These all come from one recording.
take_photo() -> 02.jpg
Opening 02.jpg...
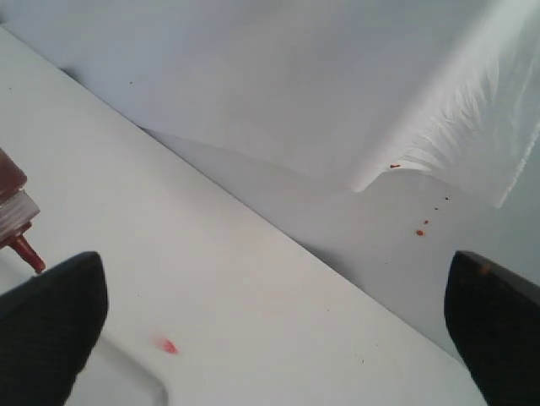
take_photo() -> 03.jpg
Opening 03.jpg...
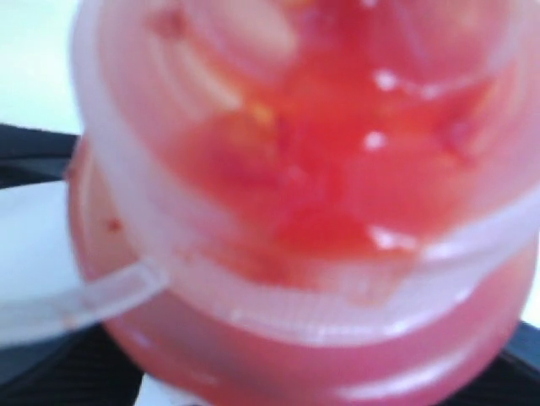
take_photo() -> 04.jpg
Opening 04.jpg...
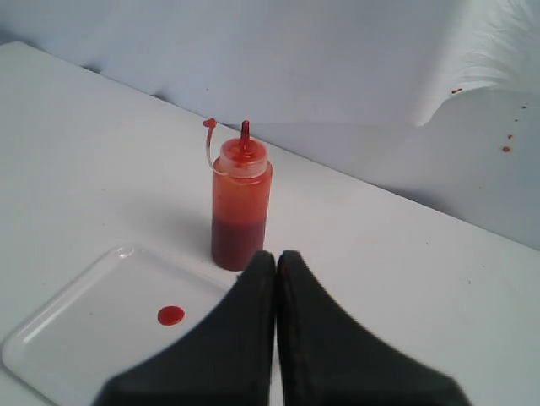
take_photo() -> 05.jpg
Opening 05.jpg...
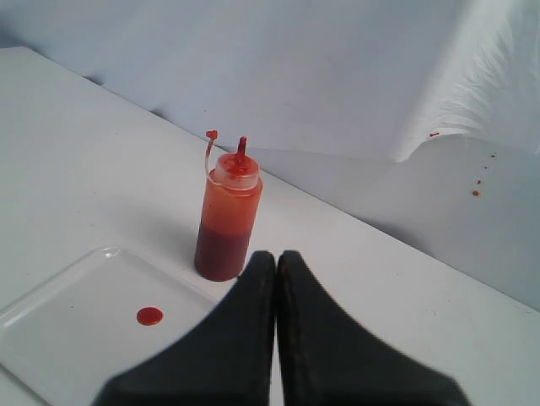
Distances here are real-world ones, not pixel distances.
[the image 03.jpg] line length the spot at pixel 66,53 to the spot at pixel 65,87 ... 0.031 m
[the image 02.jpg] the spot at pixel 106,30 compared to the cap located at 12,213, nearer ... The cap located at 12,213
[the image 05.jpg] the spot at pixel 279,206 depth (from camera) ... 0.738 m
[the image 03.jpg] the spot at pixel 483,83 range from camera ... 0.313 m
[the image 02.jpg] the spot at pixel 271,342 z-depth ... 0.501 m
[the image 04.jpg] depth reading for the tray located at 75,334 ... 0.451 m
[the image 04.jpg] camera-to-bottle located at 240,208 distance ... 0.473 m
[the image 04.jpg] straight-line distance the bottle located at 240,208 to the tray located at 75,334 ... 0.222 m
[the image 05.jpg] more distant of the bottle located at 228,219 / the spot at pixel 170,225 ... The spot at pixel 170,225
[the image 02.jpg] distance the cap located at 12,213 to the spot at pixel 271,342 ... 0.326 m
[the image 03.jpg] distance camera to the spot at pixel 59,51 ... 0.274 m
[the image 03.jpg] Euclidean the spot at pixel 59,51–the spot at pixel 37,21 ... 0.034 m
